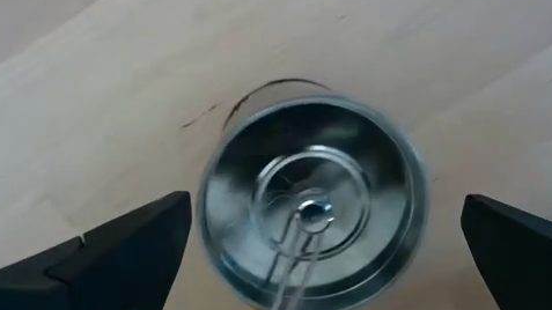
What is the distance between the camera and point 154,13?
184 millimetres

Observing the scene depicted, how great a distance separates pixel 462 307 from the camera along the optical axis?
23.3 cm

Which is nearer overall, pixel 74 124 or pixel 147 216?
pixel 147 216

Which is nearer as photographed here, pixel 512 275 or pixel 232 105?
pixel 512 275

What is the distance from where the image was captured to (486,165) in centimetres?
21.1

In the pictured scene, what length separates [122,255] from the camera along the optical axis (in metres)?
0.07

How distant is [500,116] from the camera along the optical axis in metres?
0.20

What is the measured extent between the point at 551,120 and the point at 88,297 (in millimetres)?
240

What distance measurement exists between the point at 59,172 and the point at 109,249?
0.15 metres

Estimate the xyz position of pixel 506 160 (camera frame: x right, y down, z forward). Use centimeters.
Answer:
(13.3, 0.3, 21.0)

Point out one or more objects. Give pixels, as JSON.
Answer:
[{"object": "silver holder", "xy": [310, 204]}]

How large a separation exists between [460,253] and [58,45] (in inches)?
9.84

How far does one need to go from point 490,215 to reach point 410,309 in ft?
0.54

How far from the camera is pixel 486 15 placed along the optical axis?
0.624 ft

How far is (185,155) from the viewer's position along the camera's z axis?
7.97 inches

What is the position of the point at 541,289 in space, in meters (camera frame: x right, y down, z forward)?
(0.055, 0.028, 0.076)

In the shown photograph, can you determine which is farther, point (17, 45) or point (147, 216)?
point (17, 45)

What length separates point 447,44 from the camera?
0.634 ft
